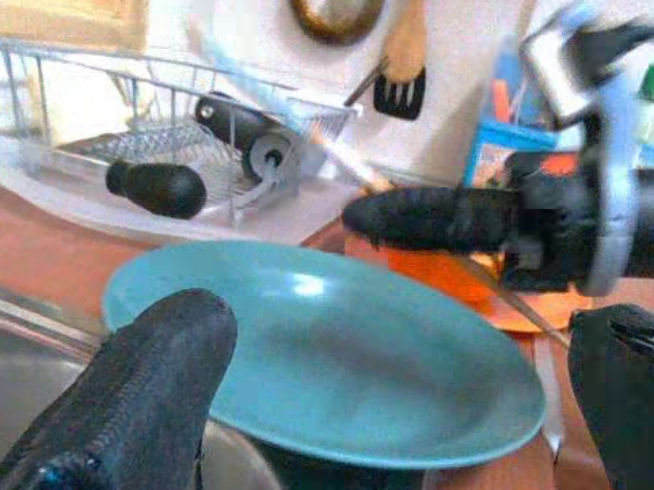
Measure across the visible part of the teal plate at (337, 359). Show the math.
Physical span ~ 21.8 cm
Endpoints: (106, 290), (541, 420)
Span in pixels = sqrt((541 - 106)**2 + (420 - 290)**2) = 454 px
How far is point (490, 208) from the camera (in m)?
0.231
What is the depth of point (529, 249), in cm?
23.4
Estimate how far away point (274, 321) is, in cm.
33.6
